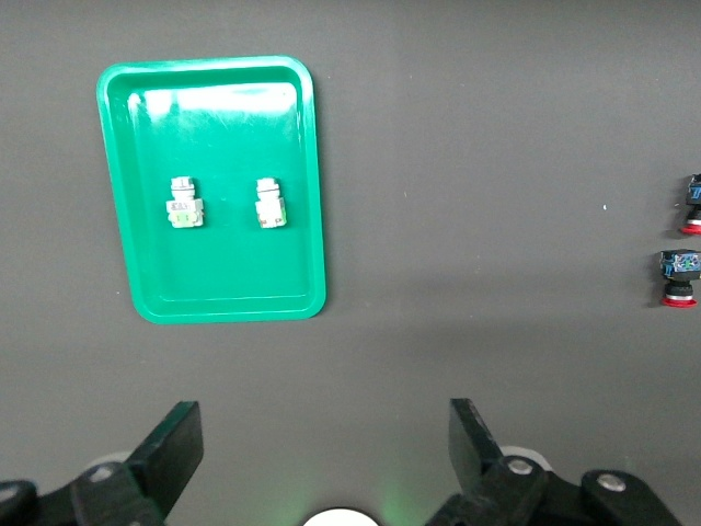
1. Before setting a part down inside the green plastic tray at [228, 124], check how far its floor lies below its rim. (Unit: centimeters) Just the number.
3
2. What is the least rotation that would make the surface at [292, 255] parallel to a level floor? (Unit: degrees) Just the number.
1
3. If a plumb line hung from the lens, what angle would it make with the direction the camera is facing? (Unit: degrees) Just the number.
13
